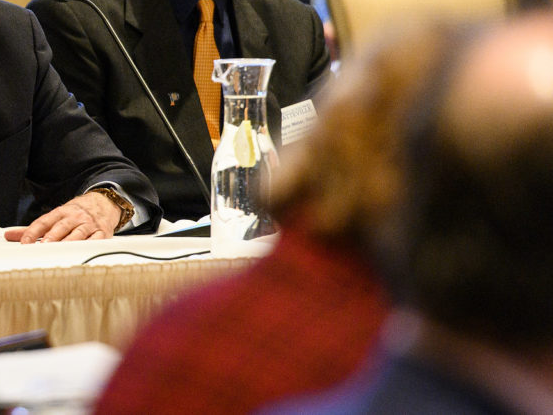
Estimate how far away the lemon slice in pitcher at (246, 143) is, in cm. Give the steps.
Edge pixels: (242, 120), (251, 167)
Real span ~ 6.1 cm
Apparent span = sqrt((251 - 242)**2 + (167 - 120)**2) = 48 px
Focal length ~ 5020 px
Depth = focal length * real span / apparent span = 5020 * 6.1 / 48 = 638.0 cm
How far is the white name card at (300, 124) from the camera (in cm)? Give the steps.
Edge pixels: (311, 99), (282, 145)
Real span ~ 7.2 cm
Apparent span = sqrt((311 - 282)**2 + (145 - 99)**2) = 54 px
Depth = focal length * real span / apparent span = 5020 * 7.2 / 54 = 669.3 cm
